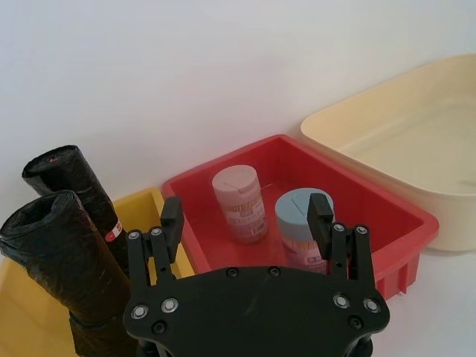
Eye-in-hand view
> Of the two, the slimmer black roll at (75, 178) and the pink-lidded jar at (238, 201), which is closest to the camera? Answer in a sentence.
Between the pink-lidded jar at (238, 201) and the slimmer black roll at (75, 178), the nearer to the camera turns out to be the slimmer black roll.
> What distance is the red bin at (401, 216) from the camera at? Answer in a sentence.
The red bin at (401, 216) appears at a camera distance of 25.3 centimetres.
> If you measured from the camera, would the blue-lidded jar at (297, 223) or the garbage bag at (63, 260) be closer? Answer in a sentence.
Weighing the blue-lidded jar at (297, 223) against the garbage bag at (63, 260) for camera distance, the nearer is the garbage bag.
> Can you estimate how long the pink-lidded jar at (238, 201) is? Answer in a sentence.
Lengthwise, the pink-lidded jar at (238, 201) comes in at around 9.1 centimetres.
> Please determine how far apart the slimmer black roll at (75, 178) and the pink-lidded jar at (238, 201) are. Answer in a sentence.
The direct distance between the slimmer black roll at (75, 178) and the pink-lidded jar at (238, 201) works out to 15.5 centimetres.
